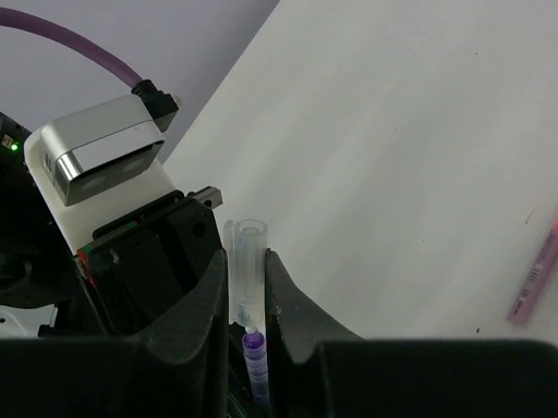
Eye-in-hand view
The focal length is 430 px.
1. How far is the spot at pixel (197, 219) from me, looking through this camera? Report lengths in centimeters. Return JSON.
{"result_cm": 19.8}
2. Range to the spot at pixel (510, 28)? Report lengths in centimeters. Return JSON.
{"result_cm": 42.0}
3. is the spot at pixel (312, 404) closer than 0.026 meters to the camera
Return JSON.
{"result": false}
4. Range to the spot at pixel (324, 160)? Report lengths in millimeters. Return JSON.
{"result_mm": 495}
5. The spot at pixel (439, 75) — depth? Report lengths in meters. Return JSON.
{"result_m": 0.447}
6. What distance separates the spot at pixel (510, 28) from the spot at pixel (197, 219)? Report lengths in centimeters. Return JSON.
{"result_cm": 38.7}
